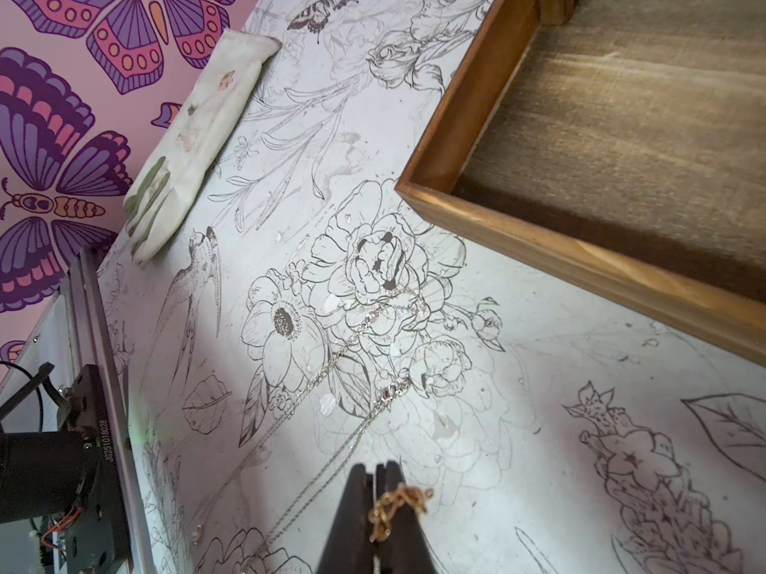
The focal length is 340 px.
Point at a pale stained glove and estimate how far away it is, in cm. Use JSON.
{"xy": [159, 201], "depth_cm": 37.6}
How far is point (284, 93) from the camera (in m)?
0.317
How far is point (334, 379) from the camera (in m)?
0.204
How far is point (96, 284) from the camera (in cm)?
45.2
